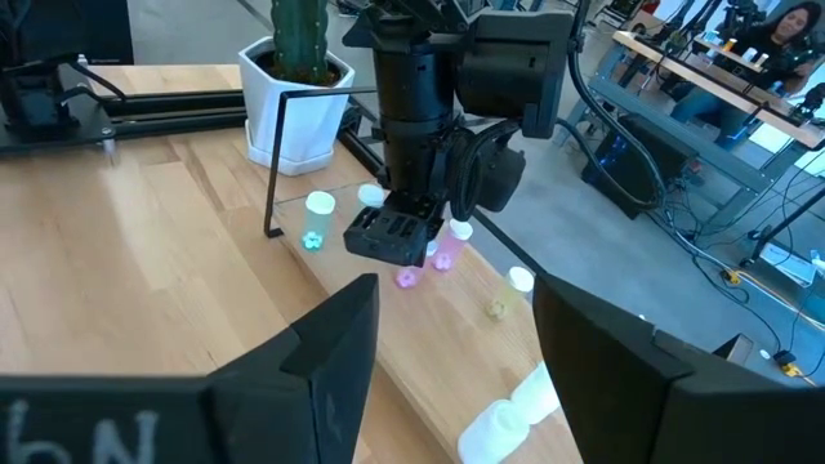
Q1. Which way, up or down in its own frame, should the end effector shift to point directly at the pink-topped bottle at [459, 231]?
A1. Down

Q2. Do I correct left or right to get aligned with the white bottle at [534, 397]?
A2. Right

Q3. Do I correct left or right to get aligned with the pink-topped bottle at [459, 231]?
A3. Right

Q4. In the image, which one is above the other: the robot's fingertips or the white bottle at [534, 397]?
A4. The robot's fingertips

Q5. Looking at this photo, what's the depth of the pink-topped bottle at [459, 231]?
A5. 441 mm

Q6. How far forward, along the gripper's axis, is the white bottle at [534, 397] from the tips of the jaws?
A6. 183 mm

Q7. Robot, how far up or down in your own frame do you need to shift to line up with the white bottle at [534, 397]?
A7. Down 203 mm

